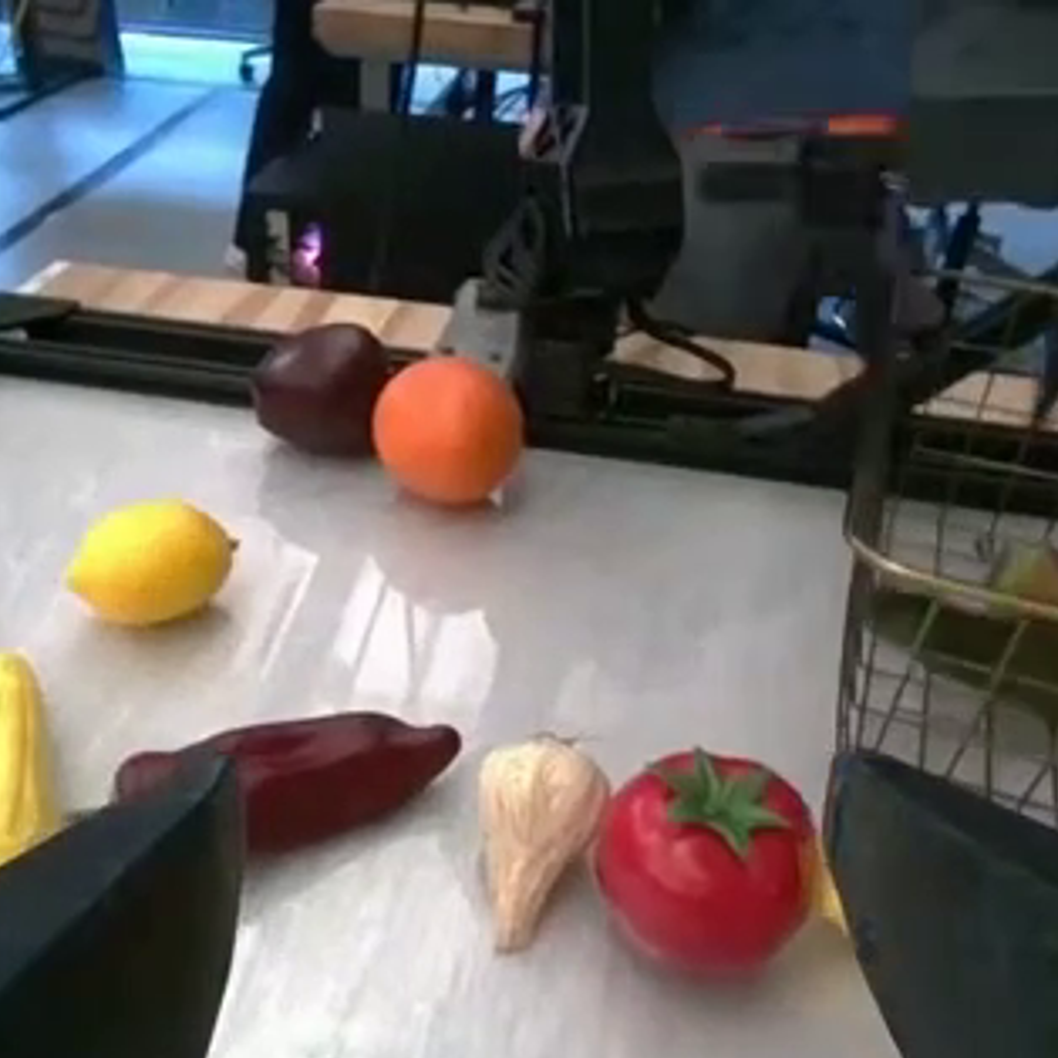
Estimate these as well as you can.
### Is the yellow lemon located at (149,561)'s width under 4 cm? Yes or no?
No

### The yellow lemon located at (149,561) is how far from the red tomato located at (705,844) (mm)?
About 256 mm apart.

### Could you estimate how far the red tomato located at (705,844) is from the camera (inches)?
Depth: 12.7 in.

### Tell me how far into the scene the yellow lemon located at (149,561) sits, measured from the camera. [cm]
Maybe 45.6 cm.

